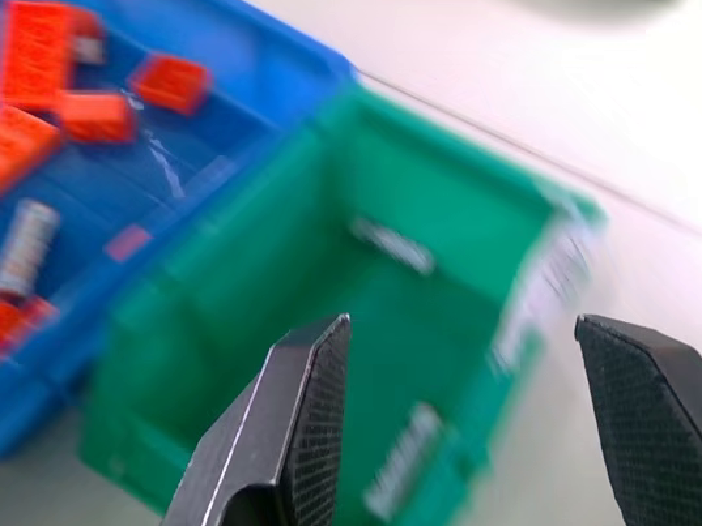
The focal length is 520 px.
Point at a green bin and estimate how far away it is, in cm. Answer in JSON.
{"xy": [378, 219], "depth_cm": 25.4}
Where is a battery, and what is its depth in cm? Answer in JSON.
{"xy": [12, 278], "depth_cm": 21.8}
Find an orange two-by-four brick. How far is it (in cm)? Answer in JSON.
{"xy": [35, 34], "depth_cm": 27.5}
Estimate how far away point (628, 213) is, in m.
0.317
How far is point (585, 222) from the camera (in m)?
0.211
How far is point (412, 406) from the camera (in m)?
0.222
